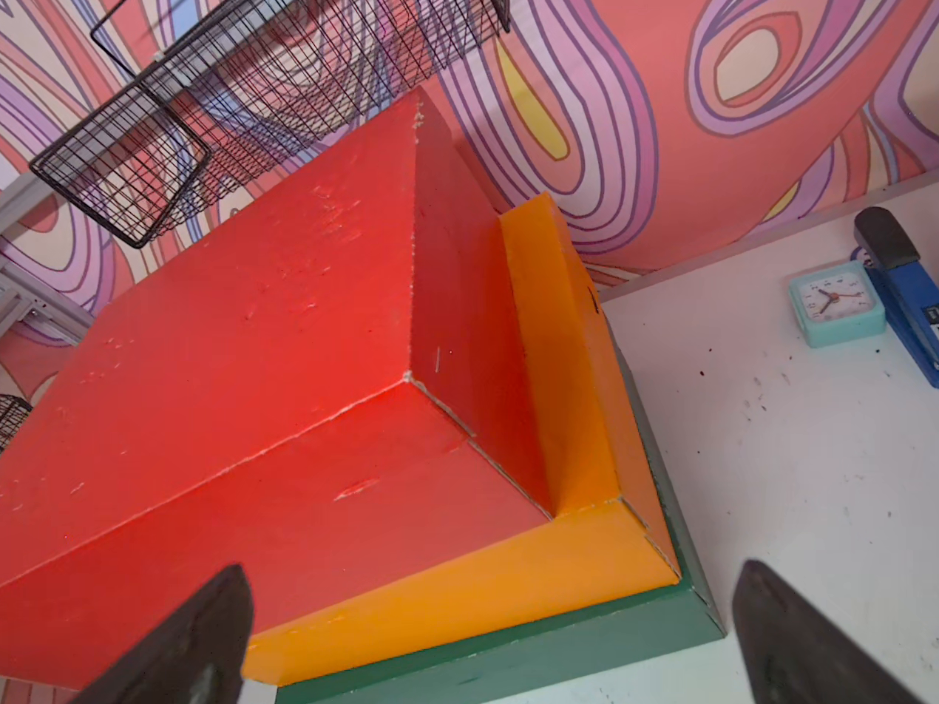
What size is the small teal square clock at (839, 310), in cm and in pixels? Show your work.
Physical span ≈ 6.9 cm
Endpoints: (828, 268), (847, 340)
Span in pixels = √((847 − 828)² + (340 − 268)²) = 74 px
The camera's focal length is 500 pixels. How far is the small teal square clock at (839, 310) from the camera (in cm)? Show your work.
Depth = focal length × physical span ÷ span in pixels = 500 × 6.9 ÷ 74 = 46.6 cm
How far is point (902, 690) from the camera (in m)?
0.064
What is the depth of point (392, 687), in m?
0.355
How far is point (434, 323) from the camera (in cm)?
20.1
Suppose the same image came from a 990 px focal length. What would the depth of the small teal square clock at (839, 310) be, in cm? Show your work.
Depth = focal length × physical span ÷ span in pixels = 990 × 6.9 ÷ 74 = 92.3 cm
